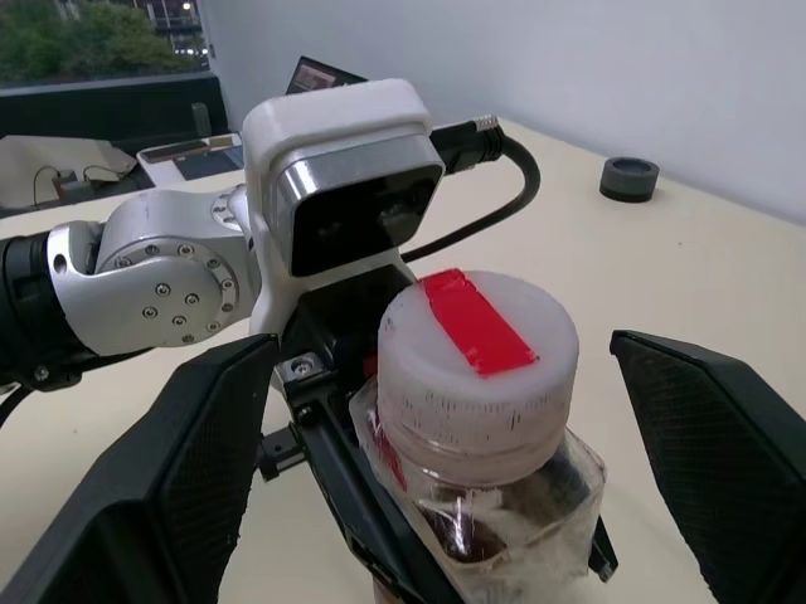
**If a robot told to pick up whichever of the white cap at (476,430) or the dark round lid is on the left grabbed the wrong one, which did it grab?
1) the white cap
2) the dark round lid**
2

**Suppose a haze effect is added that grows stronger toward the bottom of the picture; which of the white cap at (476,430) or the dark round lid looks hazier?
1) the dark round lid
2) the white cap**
2

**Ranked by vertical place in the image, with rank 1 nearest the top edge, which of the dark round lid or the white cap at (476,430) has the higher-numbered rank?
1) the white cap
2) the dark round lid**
1

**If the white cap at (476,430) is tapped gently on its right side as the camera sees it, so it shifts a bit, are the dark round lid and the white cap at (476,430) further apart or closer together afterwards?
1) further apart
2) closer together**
1

